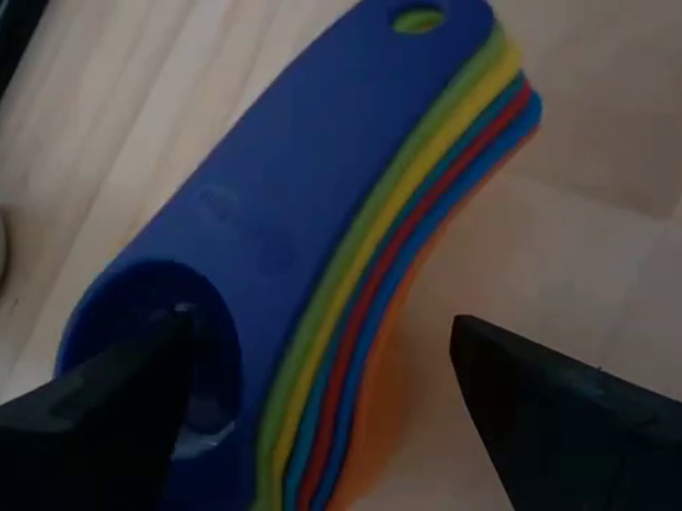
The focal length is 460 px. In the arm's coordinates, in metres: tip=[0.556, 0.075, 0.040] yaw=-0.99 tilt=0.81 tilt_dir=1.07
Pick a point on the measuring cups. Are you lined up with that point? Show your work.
Measuring cups: pixel (303, 270)
Going straight down, the gripper lands at: (334, 340)
Error right in the picture ≈ 0.008 m (measured parallel to the ground, though from here the point appears left of the landing spot)
Error up in the picture ≈ 0.007 m
Picture right, in the arm's axes = (cos(yaw), sin(yaw)) = (cos(-0.99), sin(-0.99)) = (0.549, -0.836)
Picture up, in the arm's axes = (-sin(yaw), cos(yaw)) = (0.836, 0.549)
Move = error right · picture right + error up · picture up = 0.008 · (0.549, -0.836) + 0.007 · (0.836, 0.549) = (0.010, -0.003) m
New position = tip + move = (0.556, 0.075) + (0.010, -0.003) = (0.566, 0.072) m
Distance to move = √(0.010² + (-0.003)²) = 0.010 m
Lined up (within 0.02 m)? 0.010 < 0.02, so yes
